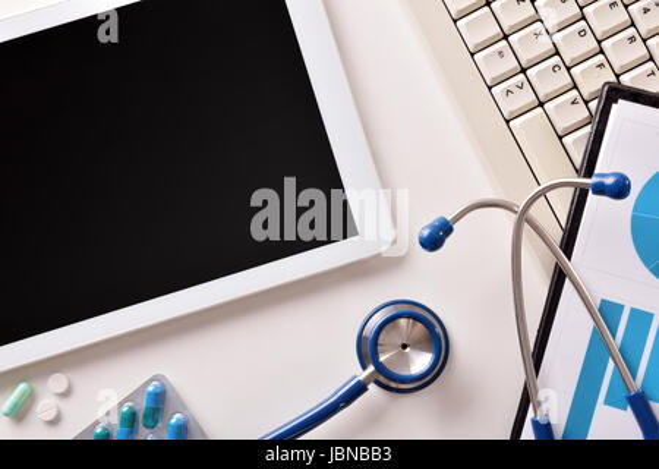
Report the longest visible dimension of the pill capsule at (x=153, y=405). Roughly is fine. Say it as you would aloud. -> Two centimetres.
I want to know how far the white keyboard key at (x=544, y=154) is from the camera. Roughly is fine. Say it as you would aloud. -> Forty-six centimetres.
